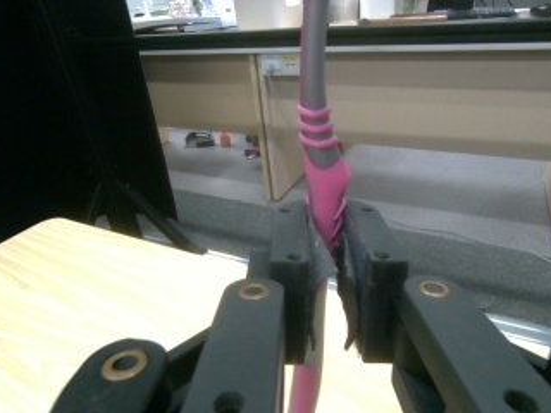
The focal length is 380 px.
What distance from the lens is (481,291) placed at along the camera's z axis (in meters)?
1.200

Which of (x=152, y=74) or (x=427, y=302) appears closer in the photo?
(x=427, y=302)

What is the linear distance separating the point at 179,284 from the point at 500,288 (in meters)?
1.186

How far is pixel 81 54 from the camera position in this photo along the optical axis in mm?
1215

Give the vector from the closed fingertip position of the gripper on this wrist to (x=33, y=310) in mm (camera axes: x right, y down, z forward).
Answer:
(-250, 96, 261)

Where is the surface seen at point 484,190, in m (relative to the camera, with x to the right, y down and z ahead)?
(0.968, -0.076, 1.692)

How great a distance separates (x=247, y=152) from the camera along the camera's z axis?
233.9cm

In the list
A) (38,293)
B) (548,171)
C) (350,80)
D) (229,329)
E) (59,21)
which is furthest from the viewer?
(548,171)

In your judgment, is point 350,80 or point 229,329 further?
point 350,80

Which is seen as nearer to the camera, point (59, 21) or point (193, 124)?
point (59, 21)

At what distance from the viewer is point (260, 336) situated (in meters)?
0.059

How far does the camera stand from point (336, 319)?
0.324 metres

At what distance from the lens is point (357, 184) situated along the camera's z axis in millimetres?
1862

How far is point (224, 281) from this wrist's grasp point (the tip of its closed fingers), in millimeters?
287

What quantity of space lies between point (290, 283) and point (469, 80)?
1.327 meters

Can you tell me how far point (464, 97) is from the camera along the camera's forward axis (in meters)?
1.205

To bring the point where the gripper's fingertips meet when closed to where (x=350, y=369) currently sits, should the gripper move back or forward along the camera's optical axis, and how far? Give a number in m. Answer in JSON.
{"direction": "forward", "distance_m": 0.167}

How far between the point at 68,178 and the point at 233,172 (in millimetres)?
931

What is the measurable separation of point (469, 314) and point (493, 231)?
5.247 feet

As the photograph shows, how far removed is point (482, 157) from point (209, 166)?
5.081ft

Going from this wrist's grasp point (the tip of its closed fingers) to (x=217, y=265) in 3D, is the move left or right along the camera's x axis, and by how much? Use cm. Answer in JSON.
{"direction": "left", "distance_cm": 7.5}

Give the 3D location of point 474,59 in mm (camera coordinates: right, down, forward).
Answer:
(618, -458, 1135)

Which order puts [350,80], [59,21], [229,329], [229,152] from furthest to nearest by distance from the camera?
[229,152] > [350,80] > [59,21] > [229,329]

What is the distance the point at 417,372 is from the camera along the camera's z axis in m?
0.069

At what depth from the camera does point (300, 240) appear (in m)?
0.085

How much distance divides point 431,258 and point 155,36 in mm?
1200

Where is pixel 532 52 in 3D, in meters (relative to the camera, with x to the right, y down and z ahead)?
(0.752, -0.450, 1.058)
